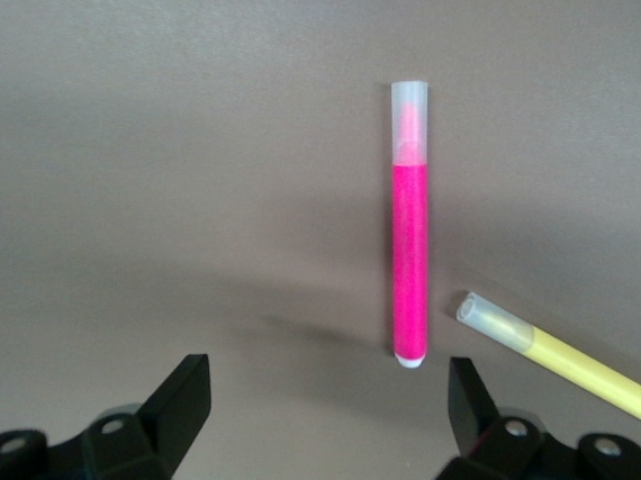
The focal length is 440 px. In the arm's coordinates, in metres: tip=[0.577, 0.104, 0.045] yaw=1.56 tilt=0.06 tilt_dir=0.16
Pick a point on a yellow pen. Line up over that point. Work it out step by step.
Yellow pen: at (478, 311)
Spot straight below the gripper: (338, 316)
Error right in the image ≈ 0.066 m
Error up in the image ≈ 0.005 m
Image right, in the arm's axes = (cos(yaw), sin(yaw)) = (cos(1.56), sin(1.56)) = (0.011, 1.000)
Image up, in the arm's axes = (-sin(yaw), cos(yaw)) = (-1.000, 0.011)
Move = error right × image right + error up × image up = 0.066 × (0.011, 1.000) + 0.005 × (-1.000, 0.011) = (-0.004, 0.066) m
Goal = tip + move = (0.577, 0.104) + (-0.004, 0.066) = (0.573, 0.170) m
Distance to move = √((-0.004)² + 0.066²) = 0.066 m
Lined up to begin with (within 0.02 m)? 0.066 ≥ 0.02, so no
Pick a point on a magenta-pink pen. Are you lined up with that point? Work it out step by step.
Magenta-pink pen: at (408, 92)
Spot straight below the gripper: (338, 316)
Error right in the image ≈ 0.032 m
Error up in the image ≈ 0.104 m
Image right, in the arm's axes = (cos(yaw), sin(yaw)) = (cos(1.56), sin(1.56)) = (0.011, 1.000)
Image up, in the arm's axes = (-sin(yaw), cos(yaw)) = (-1.000, 0.011)
Move = error right × image right + error up × image up = 0.032 × (0.011, 1.000) + 0.104 × (-1.000, 0.011) = (-0.104, 0.033) m
Goal = tip + move = (0.577, 0.104) + (-0.104, 0.033) = (0.473, 0.137) m
Distance to move = √((-0.104)² + 0.033²) = 0.109 m
Lined up (within 0.02 m)? 0.109 ≥ 0.02, so no
